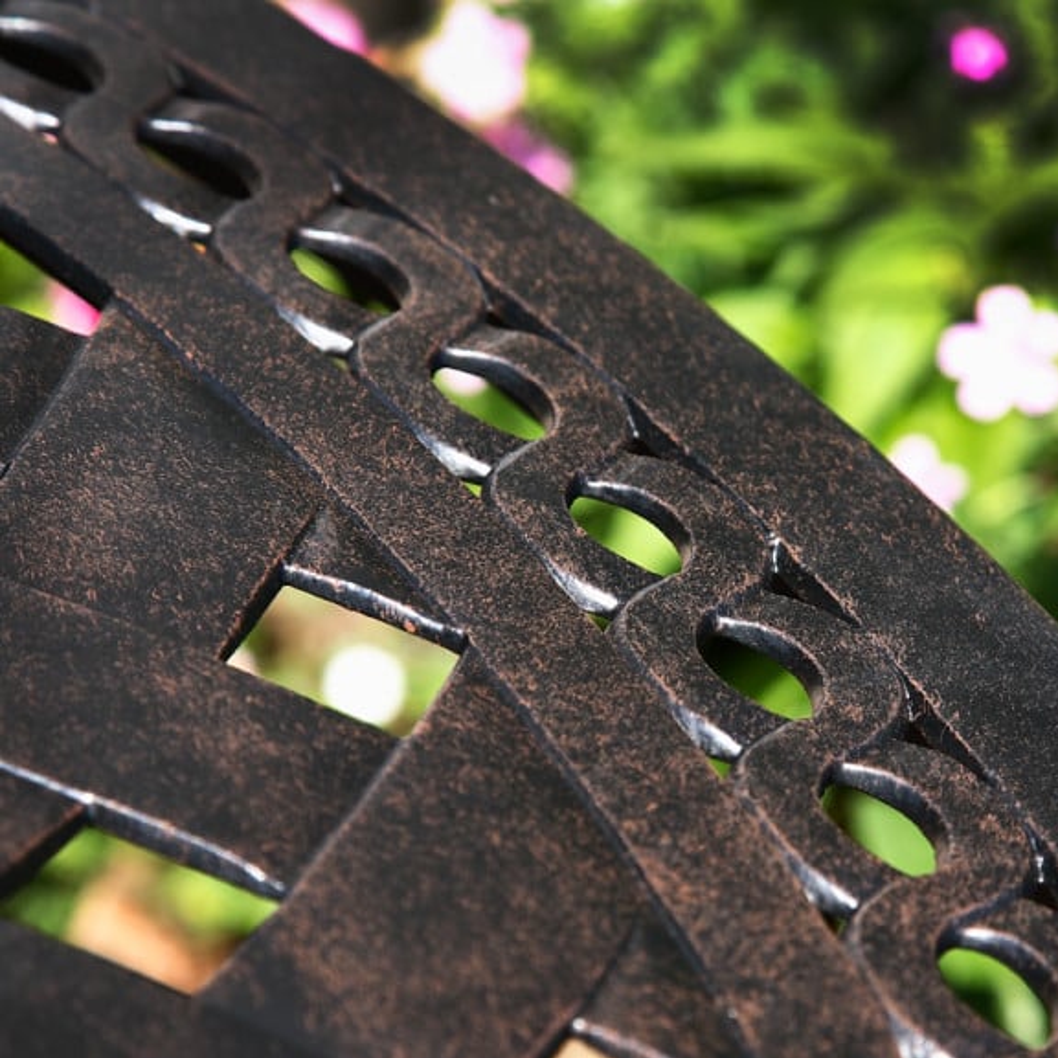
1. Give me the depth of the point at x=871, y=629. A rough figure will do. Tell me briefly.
Maybe 38 cm.
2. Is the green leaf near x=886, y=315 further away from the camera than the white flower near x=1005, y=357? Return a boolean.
true
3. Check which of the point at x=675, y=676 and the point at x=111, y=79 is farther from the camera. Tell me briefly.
I'd go with the point at x=111, y=79.
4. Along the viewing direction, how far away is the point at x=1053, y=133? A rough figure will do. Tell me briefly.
The depth is 73 cm.
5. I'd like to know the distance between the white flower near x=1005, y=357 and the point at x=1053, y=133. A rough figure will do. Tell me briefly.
roughly 19 cm
